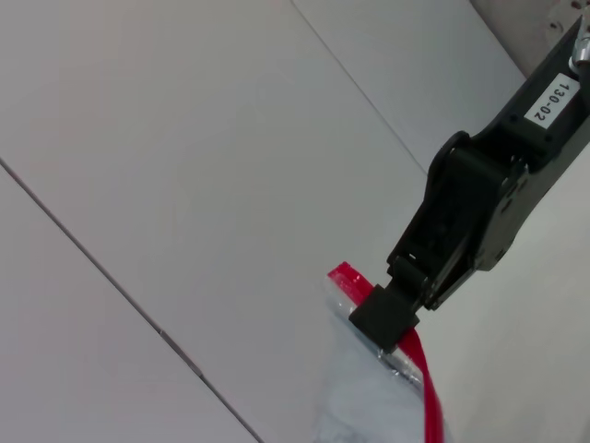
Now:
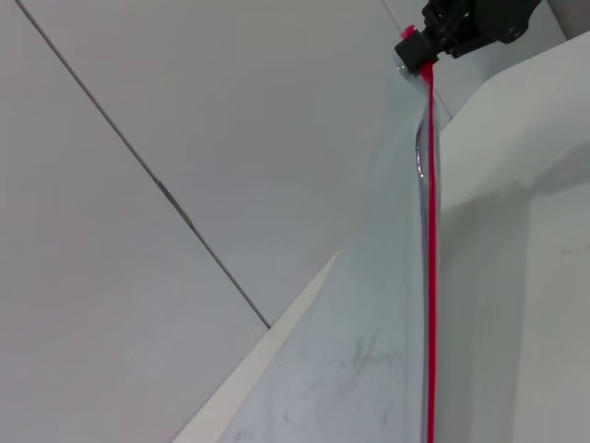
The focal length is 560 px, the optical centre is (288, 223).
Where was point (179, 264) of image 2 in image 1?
[194, 430]
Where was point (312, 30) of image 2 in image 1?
[309, 147]
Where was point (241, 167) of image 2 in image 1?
[253, 303]
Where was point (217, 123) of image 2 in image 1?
[222, 259]
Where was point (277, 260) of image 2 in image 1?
[302, 404]
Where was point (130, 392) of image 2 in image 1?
out of view
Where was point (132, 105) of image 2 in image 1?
[130, 255]
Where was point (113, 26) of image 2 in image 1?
[105, 173]
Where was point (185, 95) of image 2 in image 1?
[186, 234]
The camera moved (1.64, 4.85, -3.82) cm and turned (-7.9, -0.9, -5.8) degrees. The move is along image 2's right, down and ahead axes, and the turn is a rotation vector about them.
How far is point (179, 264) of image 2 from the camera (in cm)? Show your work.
Same point in image 1: (194, 430)
Lens distortion: small
With the camera's turn undone = (194, 430) rotated by (7.9, 0.9, 5.8) degrees = (191, 336)
Shift in y = 336 - 264 = 72 px
Pixels from centre = 336 - 223 = 113 px
Depth = (focal length · move down - pixels from centre · move ahead) / shift = (560 · 4.85 - 113 · (-3.82)) / 72 = (2716 - (-431.66)) / 72 = 3147.66 / 72 = 43.7 cm
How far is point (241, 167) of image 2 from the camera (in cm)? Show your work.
Same point in image 1: (253, 303)
Lens distortion: small
With the camera's turn undone = (253, 303) rotated by (7.9, 0.9, 5.8) degrees = (258, 222)
Shift in y = 222 - 167 = 55 px
Pixels from centre = 222 - 223 = -1 px
Depth = (focal length · move down - pixels from centre · move ahead) / shift = (560 · 4.85 - (-1) · (-3.82)) / 55 = (2716 - 3.82) / 55 = 2712.18 / 55 = 49.3 cm
